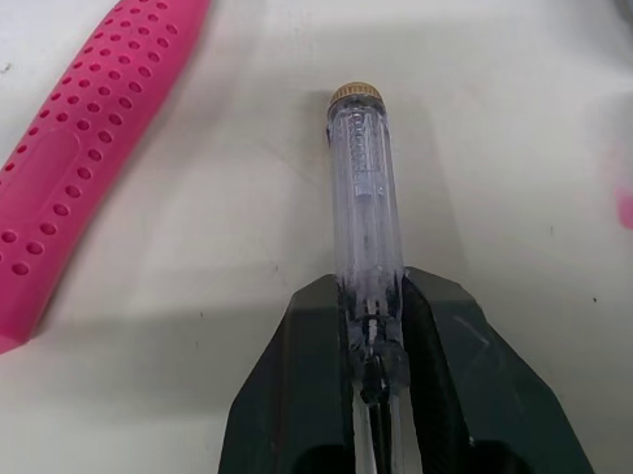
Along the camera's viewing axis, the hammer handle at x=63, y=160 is 4 in out.
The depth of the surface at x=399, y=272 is 4 in.
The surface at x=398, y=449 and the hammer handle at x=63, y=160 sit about 3 in from each other.
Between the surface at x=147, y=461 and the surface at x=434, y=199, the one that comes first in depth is the surface at x=147, y=461.
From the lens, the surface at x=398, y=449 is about 3 in away.
